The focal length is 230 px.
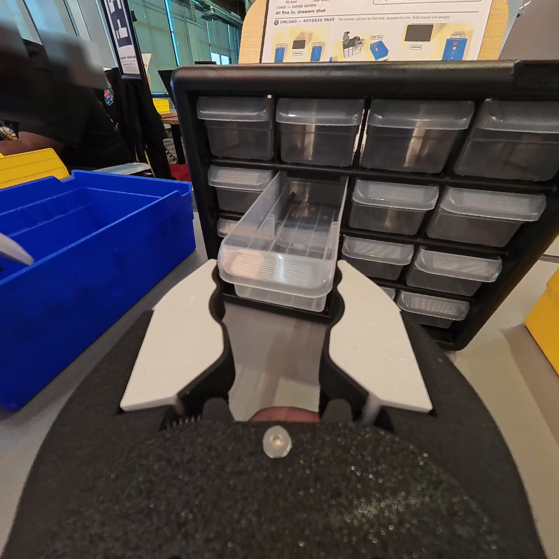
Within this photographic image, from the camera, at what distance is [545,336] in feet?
0.763

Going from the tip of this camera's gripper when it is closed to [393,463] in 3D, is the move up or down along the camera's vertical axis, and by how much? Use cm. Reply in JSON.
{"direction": "down", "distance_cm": 4.6}

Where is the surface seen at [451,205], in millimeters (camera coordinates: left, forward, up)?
(-116, 157, 50)

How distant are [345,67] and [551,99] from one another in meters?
0.105

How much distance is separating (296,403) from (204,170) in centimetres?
20.8

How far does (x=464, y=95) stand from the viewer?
0.408ft

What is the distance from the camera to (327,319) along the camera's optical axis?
0.823 feet

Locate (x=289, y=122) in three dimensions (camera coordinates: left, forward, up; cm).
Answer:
(-0.7, 15.2, 10.2)

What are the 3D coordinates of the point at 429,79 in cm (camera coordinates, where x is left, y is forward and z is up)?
(-7.9, 12.4, 10.6)

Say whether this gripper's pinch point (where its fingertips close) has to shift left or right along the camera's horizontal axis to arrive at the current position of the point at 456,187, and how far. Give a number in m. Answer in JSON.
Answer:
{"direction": "right", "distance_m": 0.120}

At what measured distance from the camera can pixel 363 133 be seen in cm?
15.6

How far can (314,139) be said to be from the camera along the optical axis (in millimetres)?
165

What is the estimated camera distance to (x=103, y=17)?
4246 mm

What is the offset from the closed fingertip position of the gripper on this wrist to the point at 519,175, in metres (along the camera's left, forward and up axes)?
(-0.151, 0.004, 0.055)

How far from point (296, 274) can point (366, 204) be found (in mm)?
99

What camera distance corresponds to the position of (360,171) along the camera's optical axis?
0.168m

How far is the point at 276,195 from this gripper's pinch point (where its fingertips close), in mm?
66

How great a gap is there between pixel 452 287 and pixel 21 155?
36.80 inches

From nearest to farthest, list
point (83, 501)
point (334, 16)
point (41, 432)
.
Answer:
point (83, 501)
point (41, 432)
point (334, 16)

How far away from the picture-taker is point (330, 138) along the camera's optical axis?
0.162 meters

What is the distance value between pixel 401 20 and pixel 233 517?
1.600 ft

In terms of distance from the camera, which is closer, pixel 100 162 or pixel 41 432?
pixel 41 432

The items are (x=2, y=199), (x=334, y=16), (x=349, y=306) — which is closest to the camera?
(x=349, y=306)

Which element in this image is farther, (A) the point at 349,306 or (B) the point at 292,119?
(B) the point at 292,119

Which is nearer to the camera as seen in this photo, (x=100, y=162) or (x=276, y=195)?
(x=276, y=195)

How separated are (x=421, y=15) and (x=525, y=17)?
6.897 m

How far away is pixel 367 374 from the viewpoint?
67mm
